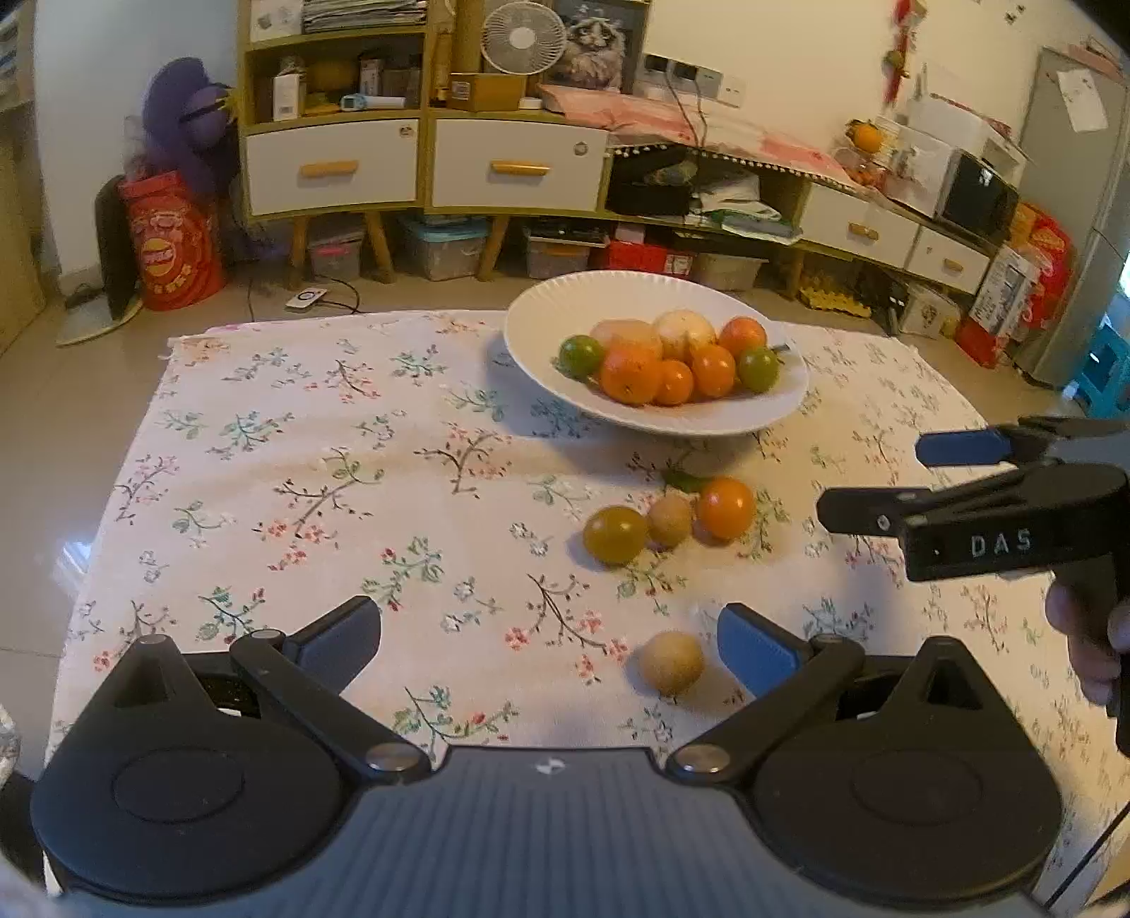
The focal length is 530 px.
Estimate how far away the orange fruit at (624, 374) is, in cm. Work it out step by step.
Real size ≈ 3.7 cm
Edge pixels: (599, 374), (661, 374)
Size in pixels = 661 - 599 = 62 px
Distance = focal length × real size / size in pixels = 530 × 3.7 / 62 = 31.6 cm
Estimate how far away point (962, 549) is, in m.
0.113
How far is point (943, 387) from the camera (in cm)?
46.8
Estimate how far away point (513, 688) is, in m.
0.206
